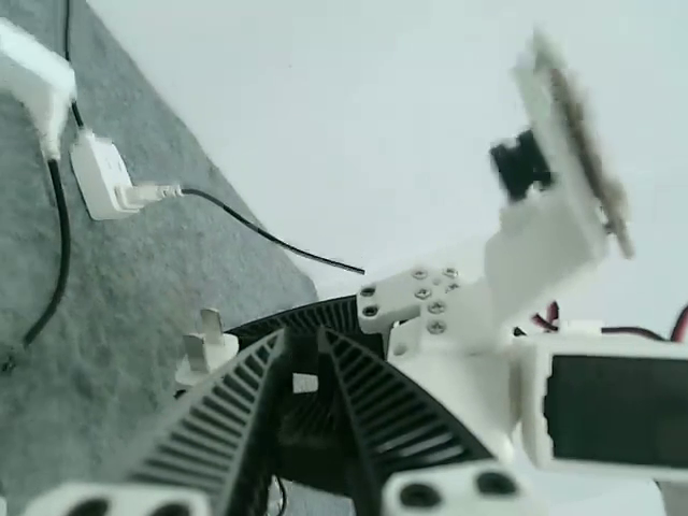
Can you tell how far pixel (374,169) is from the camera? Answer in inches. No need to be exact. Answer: 21
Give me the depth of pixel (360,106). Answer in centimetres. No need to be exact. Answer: 48
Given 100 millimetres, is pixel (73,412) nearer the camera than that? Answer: nope
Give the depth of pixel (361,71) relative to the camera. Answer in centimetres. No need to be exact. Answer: 45
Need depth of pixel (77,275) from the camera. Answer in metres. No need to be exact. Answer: 0.23
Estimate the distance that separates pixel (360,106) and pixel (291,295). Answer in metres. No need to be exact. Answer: 0.22
